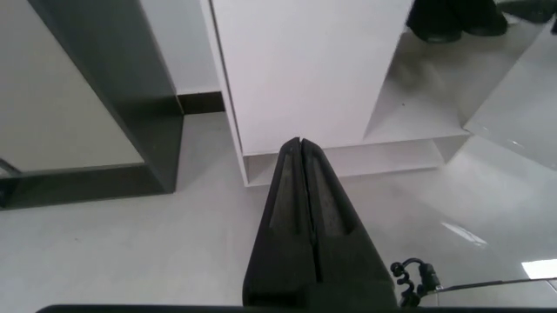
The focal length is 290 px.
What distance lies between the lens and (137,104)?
491 mm

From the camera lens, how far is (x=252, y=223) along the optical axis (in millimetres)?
596

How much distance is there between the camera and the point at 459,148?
0.586m

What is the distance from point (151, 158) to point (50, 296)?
317mm

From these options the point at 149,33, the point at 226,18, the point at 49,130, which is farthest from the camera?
the point at 149,33

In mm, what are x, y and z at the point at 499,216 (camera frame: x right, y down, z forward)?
(470, 119, 599)

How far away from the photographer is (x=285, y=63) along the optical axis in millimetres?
379

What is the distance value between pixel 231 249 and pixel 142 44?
431 mm

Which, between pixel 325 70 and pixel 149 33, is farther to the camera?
pixel 149 33

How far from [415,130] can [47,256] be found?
0.772 metres

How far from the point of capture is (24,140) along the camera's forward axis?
0.442 meters

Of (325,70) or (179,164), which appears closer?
(325,70)

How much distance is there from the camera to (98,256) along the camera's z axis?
22.13 inches

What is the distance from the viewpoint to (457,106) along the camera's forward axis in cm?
56.8

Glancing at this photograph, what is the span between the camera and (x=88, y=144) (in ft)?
1.530

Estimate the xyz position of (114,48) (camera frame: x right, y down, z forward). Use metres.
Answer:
(-0.251, -0.173, 0.431)

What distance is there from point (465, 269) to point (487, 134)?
261 millimetres

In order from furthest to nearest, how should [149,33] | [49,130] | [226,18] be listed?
[149,33], [49,130], [226,18]

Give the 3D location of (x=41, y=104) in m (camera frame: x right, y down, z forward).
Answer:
(-0.329, -0.078, 0.389)

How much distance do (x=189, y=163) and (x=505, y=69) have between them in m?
0.641

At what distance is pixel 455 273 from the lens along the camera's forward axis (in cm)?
54.0

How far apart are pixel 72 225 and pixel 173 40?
44.9 centimetres

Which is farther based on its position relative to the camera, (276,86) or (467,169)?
(467,169)
